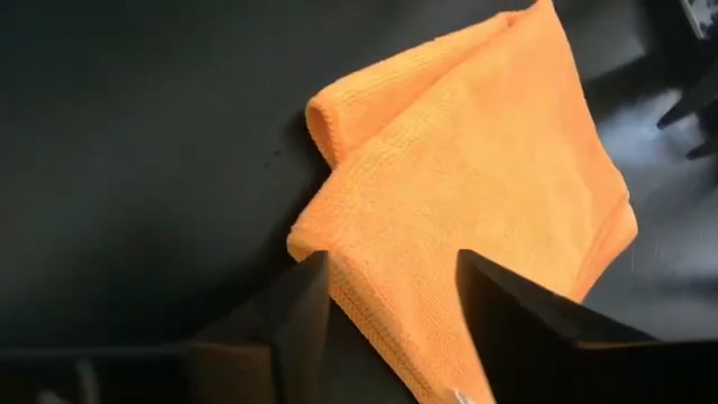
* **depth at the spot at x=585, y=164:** 8.5 inches
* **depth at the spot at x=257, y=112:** 5.5 inches
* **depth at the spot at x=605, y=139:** 11.0 inches
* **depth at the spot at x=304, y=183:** 5.7 inches
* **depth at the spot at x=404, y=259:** 5.2 inches
